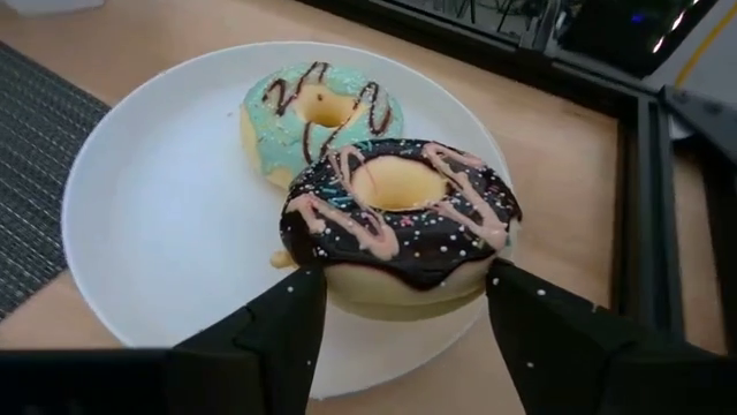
| gripper advance to level with the teal-iced donut seen at 317,115 (centimetres) | 10.3 |
| TCP to the black frame rail seen at 645,173 along tool axis (centimetres) | 12.8 |
| closest to fingertips between the brown-iced donut seen at 396,225 and the white plate seen at 161,208 | brown-iced donut |
| the teal-iced donut seen at 317,115 left/right from fingers (centimetres; positive means right) | -3.8 |
| wrist-cam vertical offset from the gripper's centerline to the teal-iced donut seen at 317,115 (centimetres; count up as positive) | 3.3 |
| sideways move to the black frame rail seen at 645,173 (centimetres; positive means right) | 16.0 |
